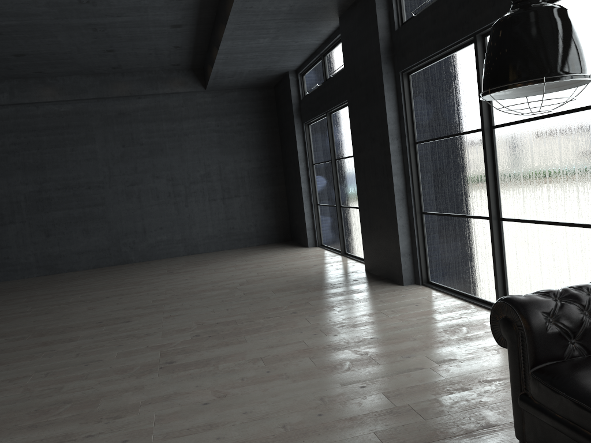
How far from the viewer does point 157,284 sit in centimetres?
876

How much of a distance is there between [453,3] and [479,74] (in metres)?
0.81

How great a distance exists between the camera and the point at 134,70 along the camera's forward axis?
11462 millimetres

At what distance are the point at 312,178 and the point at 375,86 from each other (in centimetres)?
450

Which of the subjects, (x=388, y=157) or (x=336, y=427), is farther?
(x=388, y=157)

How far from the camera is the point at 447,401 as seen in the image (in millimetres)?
3255

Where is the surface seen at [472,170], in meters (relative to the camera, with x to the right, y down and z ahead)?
(1.81, -0.47, 5.22)

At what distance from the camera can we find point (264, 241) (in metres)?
12.6

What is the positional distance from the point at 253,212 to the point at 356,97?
19.0 feet

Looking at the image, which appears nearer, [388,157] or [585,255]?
[585,255]

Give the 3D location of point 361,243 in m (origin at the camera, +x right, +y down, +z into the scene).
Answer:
(1.12, 0.46, 8.68)

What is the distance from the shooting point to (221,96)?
12219 mm

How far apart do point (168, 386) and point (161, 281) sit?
5.09 m

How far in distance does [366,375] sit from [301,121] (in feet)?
25.9

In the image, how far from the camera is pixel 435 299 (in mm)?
5752

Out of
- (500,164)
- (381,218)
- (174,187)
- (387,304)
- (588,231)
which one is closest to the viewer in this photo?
(588,231)

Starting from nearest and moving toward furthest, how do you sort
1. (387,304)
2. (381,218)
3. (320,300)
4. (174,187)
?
(387,304) < (320,300) < (381,218) < (174,187)

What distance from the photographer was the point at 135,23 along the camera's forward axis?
8.39 meters

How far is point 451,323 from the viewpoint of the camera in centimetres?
481

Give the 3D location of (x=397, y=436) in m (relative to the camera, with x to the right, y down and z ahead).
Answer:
(0.58, 1.25, 2.90)

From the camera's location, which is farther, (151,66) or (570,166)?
(151,66)

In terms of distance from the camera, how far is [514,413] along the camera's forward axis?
8.69ft

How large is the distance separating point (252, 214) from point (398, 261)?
6.39 metres
